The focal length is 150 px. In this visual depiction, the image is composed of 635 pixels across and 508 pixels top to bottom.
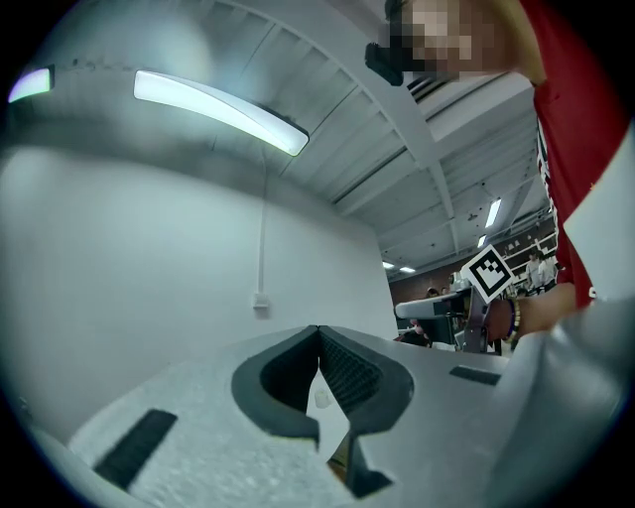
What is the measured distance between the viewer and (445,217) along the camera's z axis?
2.58m

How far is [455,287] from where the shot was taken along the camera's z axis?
8.02 inches

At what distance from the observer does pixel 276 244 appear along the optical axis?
1193 millimetres

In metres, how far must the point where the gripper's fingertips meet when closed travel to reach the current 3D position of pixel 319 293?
1.23

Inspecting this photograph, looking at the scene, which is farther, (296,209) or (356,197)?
(356,197)

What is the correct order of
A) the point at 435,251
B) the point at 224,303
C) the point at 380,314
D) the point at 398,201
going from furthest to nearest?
the point at 435,251
the point at 398,201
the point at 380,314
the point at 224,303

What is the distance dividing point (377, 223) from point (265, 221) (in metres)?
2.18

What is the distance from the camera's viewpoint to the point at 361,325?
1.48m

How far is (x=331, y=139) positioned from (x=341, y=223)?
1.07 meters

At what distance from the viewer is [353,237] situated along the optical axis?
2.08 m

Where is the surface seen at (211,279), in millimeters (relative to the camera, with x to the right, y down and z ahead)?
(-642, 165, 786)

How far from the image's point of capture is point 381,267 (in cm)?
233.1

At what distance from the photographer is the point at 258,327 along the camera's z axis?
0.85 m

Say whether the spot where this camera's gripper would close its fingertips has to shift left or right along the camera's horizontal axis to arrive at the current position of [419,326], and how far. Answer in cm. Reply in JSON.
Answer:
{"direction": "right", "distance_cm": 18.3}

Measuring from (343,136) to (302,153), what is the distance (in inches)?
17.07

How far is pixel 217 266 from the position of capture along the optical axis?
0.84 meters

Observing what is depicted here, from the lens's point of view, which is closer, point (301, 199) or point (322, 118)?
point (322, 118)

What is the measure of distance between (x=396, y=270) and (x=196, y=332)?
18.564ft

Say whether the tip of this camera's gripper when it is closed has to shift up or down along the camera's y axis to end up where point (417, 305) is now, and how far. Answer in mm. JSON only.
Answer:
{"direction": "down", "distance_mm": 25}

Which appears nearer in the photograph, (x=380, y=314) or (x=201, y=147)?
(x=201, y=147)

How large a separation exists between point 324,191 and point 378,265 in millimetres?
1399

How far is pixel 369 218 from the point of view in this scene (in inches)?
99.82

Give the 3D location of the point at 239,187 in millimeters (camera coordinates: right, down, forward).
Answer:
(-683, -569, 1156)

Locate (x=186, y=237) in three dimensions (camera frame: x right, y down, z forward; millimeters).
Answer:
(-827, -91, 757)

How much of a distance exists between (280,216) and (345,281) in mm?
951

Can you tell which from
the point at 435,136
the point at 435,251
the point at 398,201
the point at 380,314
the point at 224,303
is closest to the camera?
the point at 224,303

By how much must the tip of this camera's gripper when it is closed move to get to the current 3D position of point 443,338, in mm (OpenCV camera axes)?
(202, 93, 77)
